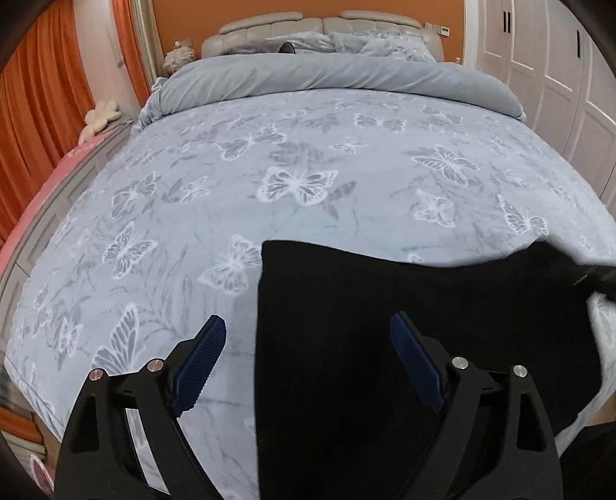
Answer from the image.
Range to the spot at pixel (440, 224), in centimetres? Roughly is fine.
around 26 centimetres

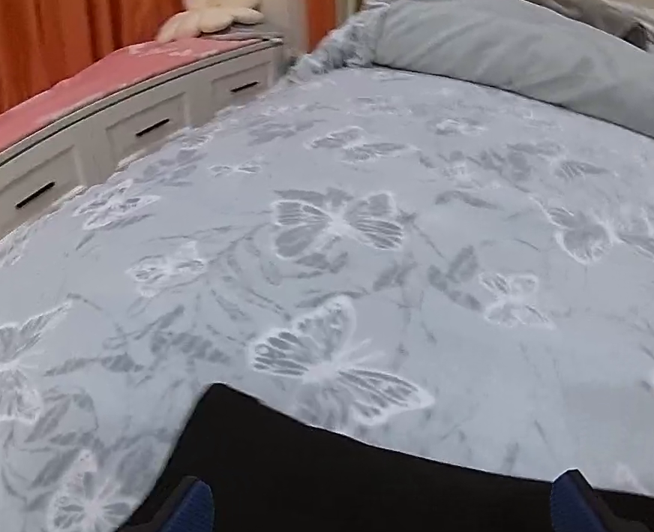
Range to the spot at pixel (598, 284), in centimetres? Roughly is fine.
around 34 centimetres

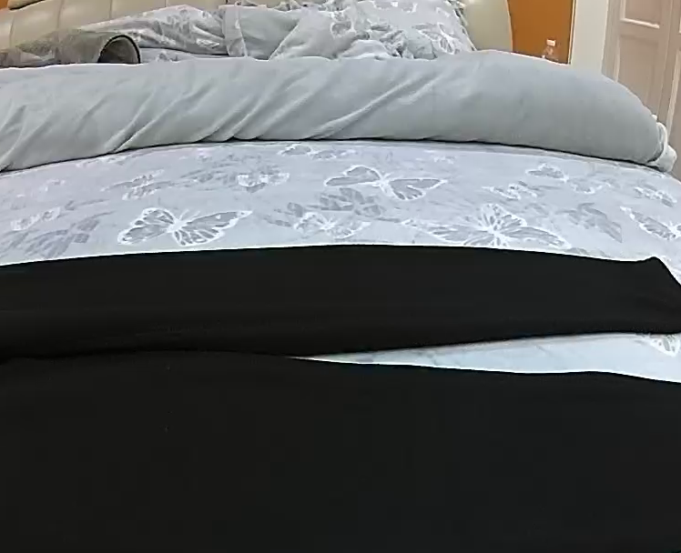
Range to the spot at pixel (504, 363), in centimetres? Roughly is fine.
around 36 centimetres

